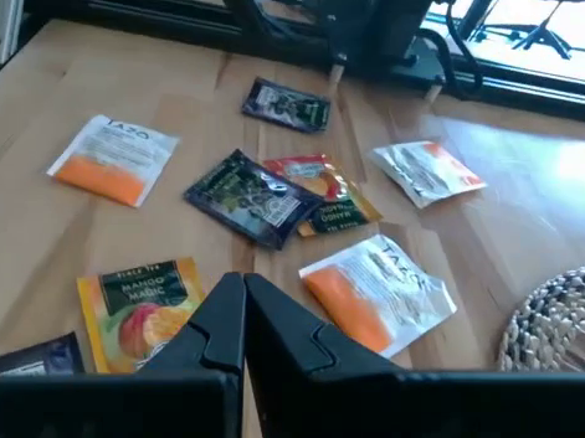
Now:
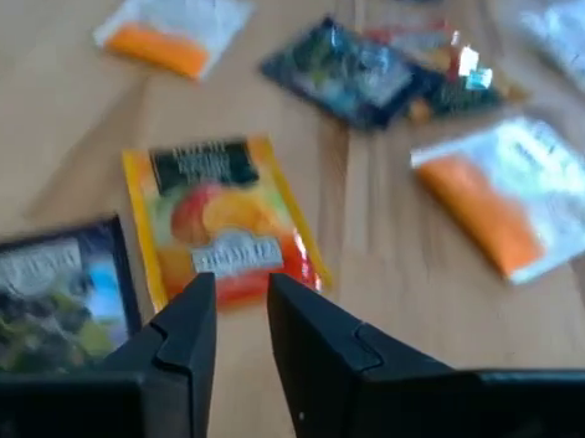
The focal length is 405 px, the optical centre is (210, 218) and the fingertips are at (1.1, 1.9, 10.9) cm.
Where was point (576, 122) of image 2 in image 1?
[415, 234]
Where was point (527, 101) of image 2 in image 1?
[381, 218]
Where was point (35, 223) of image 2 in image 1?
[1, 347]
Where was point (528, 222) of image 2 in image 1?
[379, 318]
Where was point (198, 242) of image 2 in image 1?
[139, 354]
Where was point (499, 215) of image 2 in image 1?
[360, 313]
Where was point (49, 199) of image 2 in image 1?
[12, 324]
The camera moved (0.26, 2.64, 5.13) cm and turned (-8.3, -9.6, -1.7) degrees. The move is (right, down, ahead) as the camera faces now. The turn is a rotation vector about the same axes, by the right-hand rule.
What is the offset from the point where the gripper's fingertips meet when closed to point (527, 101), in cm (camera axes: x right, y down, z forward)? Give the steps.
In image 1: (381, 218)
Lens distortion: small
Without the rotation = (381, 218) rotated by (8.3, 9.6, 1.7) degrees = (471, 163)
Disparity in y = 163 - 101 = 62 px
Pixels from centre = 163 - 218 = -55 px
Depth = (focal length · move down - pixels from centre · move ahead) / disparity = (405 · 2.64 - (-55) · 5.13) / 62 = (1069.2 - (-282.15)) / 62 = 1351.35 / 62 = 21.8 cm
Right of the camera ≈ 17.3 cm
Down from the camera ≈ -6.4 cm
From the fingertips = (right, down, depth) - fingertips = (17.3, -6.4, 21.8) - (1.1, 1.9, 10.9) = (16.2, -8.3, 10.9) cm
Would the fingertips close on that exact spot? no
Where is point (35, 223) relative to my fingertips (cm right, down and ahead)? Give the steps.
In image 1: (1, 347)
Lens distortion: small
Without the rotation = (1, 347) rotated by (8.3, 9.6, 1.7) degrees = (83, 274)
Disparity in y = 274 - 223 = 51 px
Pixels from centre = 274 - 218 = 56 px
Depth = (focal length · move down - pixels from centre · move ahead) / disparity = (405 · 2.64 - 56 · 5.13) / 51 = (1069.2 - 287.28) / 51 = 781.92 / 51 = 15.3 cm
Right of the camera = (x - centre x) · depth / focal length = (35 - 210) · 15.3 / 405 = -6.6 cm
Down from the camera = (y - centre y) · depth / focal length = (223 - 218) · 15.3 / 405 = 0.2 cm
From the fingertips = (right, down, depth) - fingertips = (-6.6, 0.2, 15.3) - (1.1, 1.9, 10.9) = (-7.7, -1.7, 4.4) cm
Would the fingertips close on that exact spot? no
